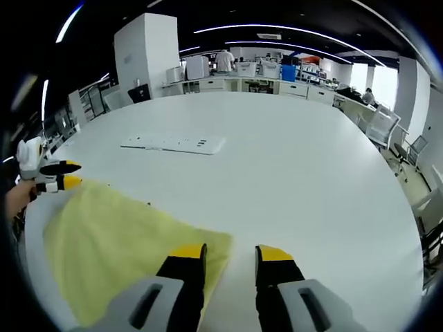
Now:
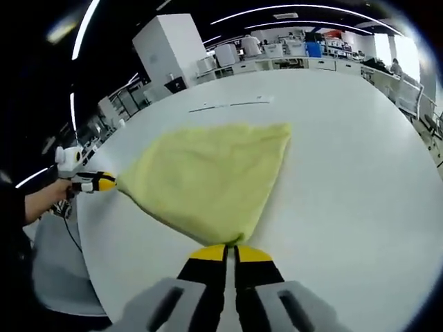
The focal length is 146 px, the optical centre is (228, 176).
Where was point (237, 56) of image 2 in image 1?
[207, 70]
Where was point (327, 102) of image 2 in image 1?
[302, 162]
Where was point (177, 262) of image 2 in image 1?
out of view
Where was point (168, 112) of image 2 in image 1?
[108, 135]
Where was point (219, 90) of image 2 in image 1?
[167, 115]
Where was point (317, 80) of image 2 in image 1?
[290, 115]
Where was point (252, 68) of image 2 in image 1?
[220, 85]
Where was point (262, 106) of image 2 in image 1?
[202, 162]
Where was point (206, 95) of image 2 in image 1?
[151, 118]
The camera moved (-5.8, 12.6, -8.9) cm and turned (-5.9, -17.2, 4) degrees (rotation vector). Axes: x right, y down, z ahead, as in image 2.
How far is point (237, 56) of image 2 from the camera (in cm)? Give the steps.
Match in image 1: (207, 70)
Lens distortion: too large to triangulate
Depth: about 179.7 cm
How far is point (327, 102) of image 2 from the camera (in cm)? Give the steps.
Match in image 1: (302, 162)
Lens distortion: too large to triangulate
Depth: about 26.4 cm
